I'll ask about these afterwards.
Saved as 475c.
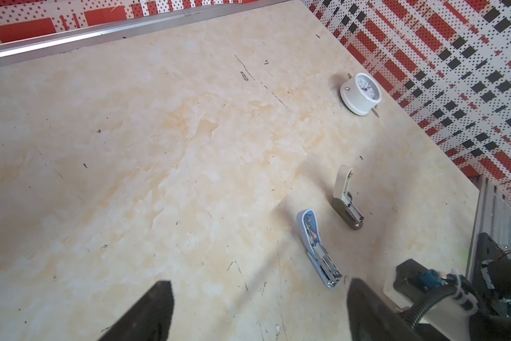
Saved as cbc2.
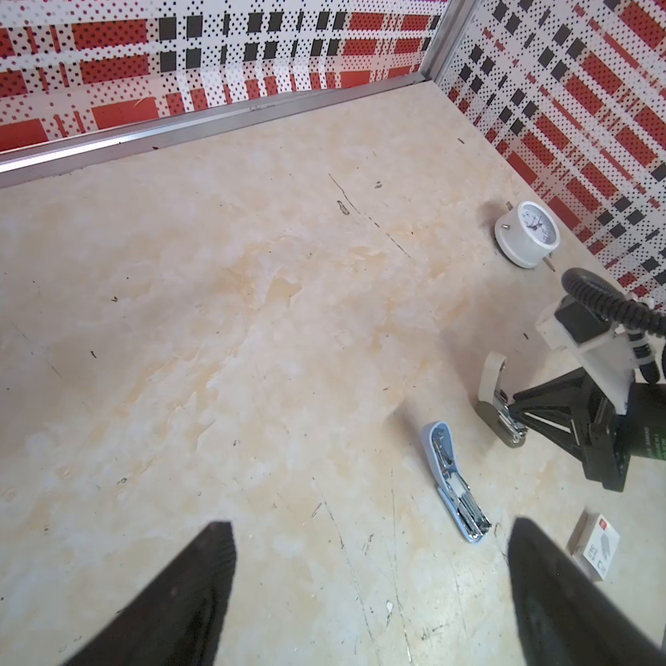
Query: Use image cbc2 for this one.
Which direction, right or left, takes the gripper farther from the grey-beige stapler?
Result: Left.
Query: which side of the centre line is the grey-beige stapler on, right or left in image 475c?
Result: Right.
